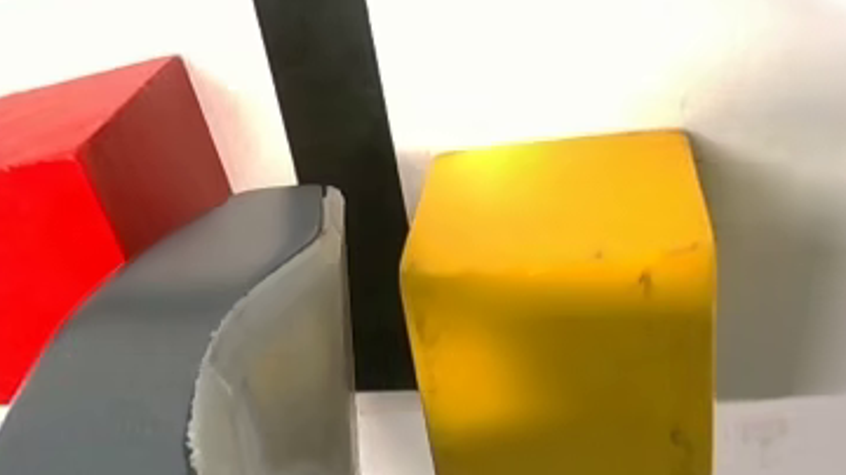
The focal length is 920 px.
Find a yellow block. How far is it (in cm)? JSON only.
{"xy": [558, 257], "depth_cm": 11.7}
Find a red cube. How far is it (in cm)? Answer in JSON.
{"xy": [8, 217], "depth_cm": 12.8}
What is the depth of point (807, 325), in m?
0.158
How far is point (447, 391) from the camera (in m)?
0.129
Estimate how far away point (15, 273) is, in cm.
13.3
